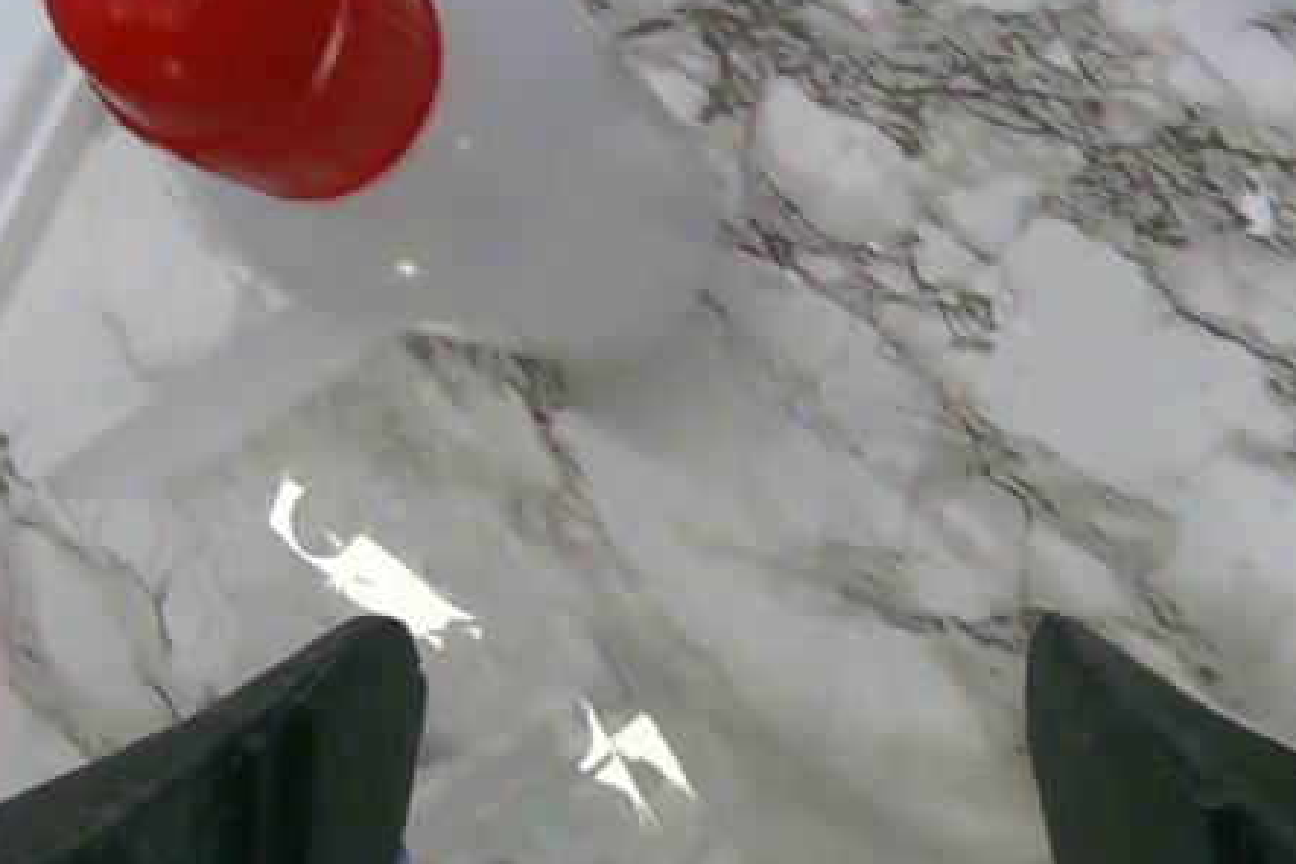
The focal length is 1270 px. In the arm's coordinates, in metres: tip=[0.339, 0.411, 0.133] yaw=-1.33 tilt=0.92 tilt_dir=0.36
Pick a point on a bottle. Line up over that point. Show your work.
Bottle: pixel (486, 202)
Where the gripper would land: (830, 594)
Error right in the picture ≈ -0.032 m
Error up in the picture ≈ 0.056 m
Picture right, in the arm's axes = (cos(yaw), sin(yaw)) = (cos(-1.33), sin(-1.33)) = (0.238, -0.971)
Picture up, in the arm's axes = (-sin(yaw), cos(yaw)) = (0.971, 0.238)
Move = error right * picture right + error up * picture up = -0.032 * (0.238, -0.971) + 0.056 * (0.971, 0.238) = (0.047, 0.044) m
New position = tip + move = (0.339, 0.411) + (0.047, 0.044) = (0.386, 0.455) m
Length of the move = sqrt(0.047^2 + 0.044^2) = 0.064 m
Already lined up (within 0.02 m)? 0.064 >= 0.02, so no
